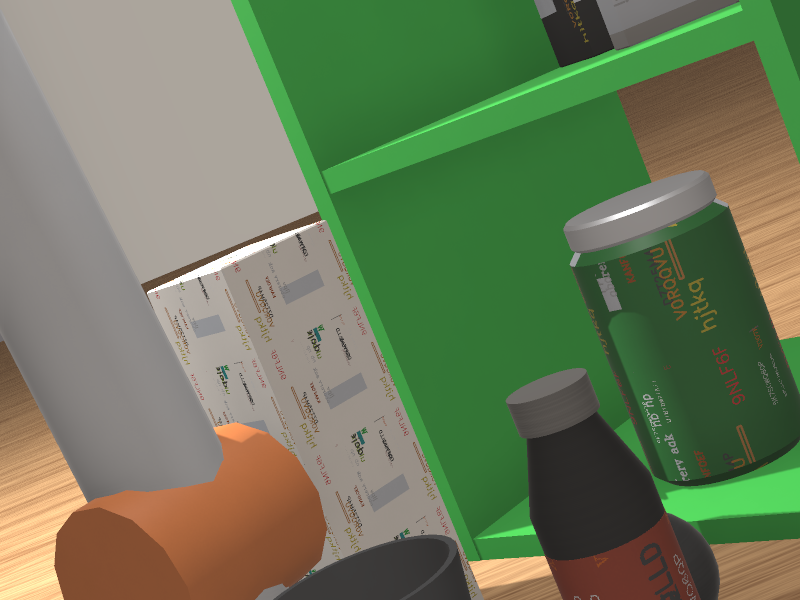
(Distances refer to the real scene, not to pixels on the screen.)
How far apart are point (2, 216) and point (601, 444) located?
0.894ft

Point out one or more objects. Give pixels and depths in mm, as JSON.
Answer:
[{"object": "bottle", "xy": [594, 499], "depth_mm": 489}]

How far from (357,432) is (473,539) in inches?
5.35

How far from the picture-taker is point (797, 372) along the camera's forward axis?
33.77 inches

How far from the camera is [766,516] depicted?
2.167 feet

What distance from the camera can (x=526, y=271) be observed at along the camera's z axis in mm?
866

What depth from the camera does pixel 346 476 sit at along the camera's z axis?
0.687m

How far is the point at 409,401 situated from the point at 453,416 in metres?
0.030

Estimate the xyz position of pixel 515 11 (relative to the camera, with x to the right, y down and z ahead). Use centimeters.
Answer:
(7.2, -17.9, 90.2)

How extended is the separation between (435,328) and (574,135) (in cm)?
18.8

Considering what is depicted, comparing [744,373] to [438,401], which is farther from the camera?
[438,401]

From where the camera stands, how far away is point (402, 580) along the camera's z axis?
0.563 meters

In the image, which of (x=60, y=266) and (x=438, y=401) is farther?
(x=438, y=401)

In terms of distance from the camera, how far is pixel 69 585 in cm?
63.5

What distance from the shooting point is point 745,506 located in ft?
2.234

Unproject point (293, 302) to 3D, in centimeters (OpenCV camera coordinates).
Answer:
(-5.0, 0.1, 68.3)

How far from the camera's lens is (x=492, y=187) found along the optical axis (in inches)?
33.82

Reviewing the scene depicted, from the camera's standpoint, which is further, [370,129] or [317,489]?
[370,129]
